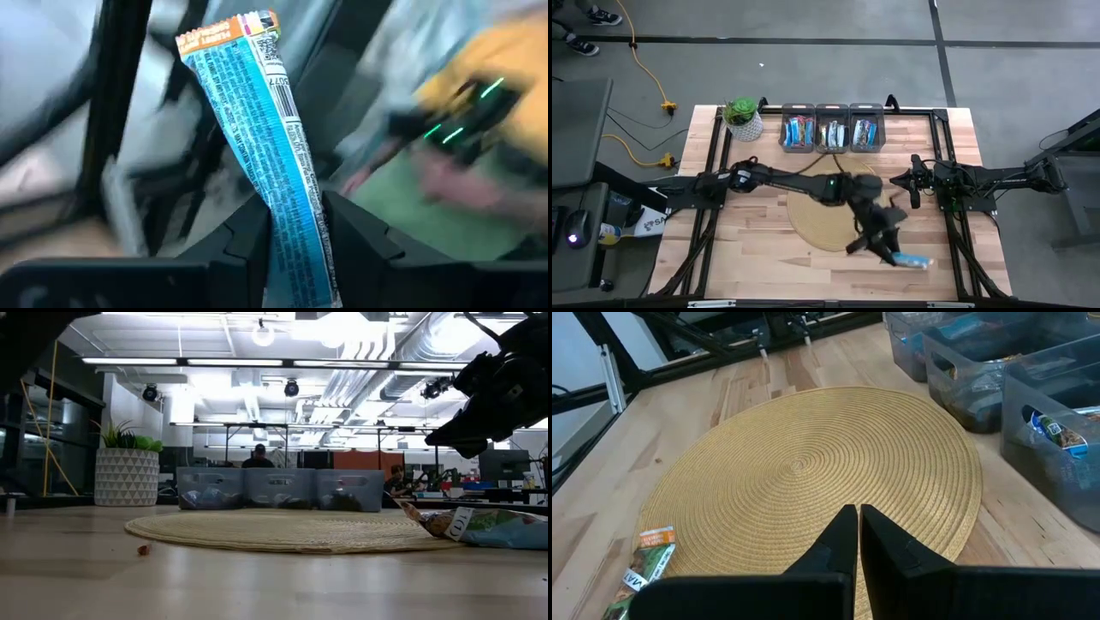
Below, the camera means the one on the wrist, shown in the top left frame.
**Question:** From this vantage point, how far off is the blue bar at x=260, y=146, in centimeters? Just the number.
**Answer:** 9.0

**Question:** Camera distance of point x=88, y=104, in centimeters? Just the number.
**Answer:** 32.8

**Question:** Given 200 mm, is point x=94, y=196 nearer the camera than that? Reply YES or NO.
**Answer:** NO

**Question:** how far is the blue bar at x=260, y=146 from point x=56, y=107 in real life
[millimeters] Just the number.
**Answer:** 329

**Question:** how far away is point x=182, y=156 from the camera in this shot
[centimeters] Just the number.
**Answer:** 60.3

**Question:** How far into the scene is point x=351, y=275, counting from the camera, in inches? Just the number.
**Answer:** 2.9

